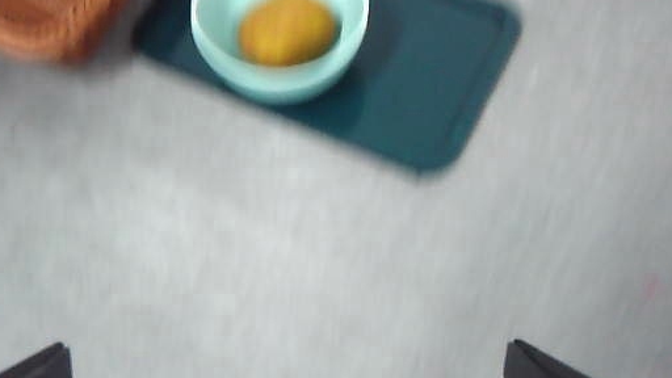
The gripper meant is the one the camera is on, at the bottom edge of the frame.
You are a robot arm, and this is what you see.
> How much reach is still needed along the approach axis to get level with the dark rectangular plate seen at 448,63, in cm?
34.4 cm ahead.
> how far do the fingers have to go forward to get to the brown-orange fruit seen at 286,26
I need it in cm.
Roughly 31.3 cm ahead of the tips.
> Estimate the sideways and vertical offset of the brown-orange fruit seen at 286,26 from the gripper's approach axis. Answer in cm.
Go 0.1 cm to the left and 4.8 cm up.
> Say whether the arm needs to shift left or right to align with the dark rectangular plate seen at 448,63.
I'm going with right.
